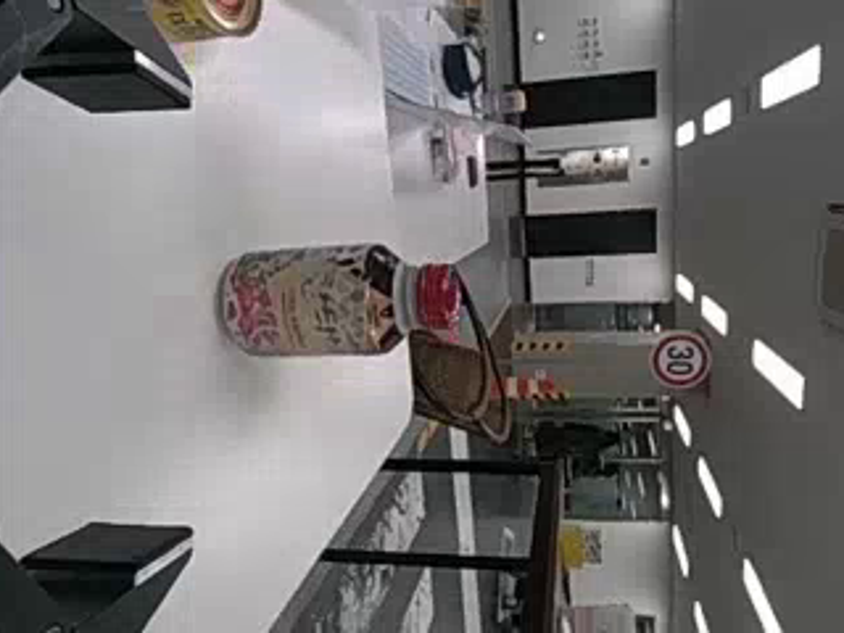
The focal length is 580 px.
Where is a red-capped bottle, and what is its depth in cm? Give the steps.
Location: (328, 299)
Edge pixels: (220, 305), (457, 294)
Apparent size = √((457 − 220)² + (305 − 294)²) = 237 px
Real size ≈ 13.4 cm
Depth = focal length × real size / apparent size = 580 × 13.4 / 237 = 32.8 cm
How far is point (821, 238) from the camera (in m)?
3.972
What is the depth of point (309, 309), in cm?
31.3
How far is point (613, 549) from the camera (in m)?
9.025
